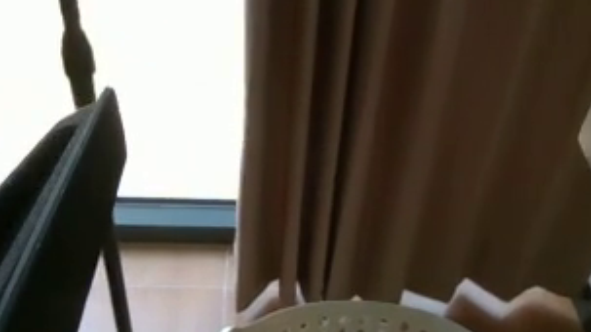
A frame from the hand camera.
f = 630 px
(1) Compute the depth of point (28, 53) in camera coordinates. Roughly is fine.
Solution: 55 in or so.
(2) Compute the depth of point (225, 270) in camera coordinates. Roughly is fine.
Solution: 57 in or so.
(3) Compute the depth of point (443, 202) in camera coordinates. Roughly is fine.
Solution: 56 in or so.
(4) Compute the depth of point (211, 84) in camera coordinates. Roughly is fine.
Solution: 60 in or so.
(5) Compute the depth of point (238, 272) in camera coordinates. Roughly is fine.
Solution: 53 in or so.
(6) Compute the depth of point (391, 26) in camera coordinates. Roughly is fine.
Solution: 41 in or so.
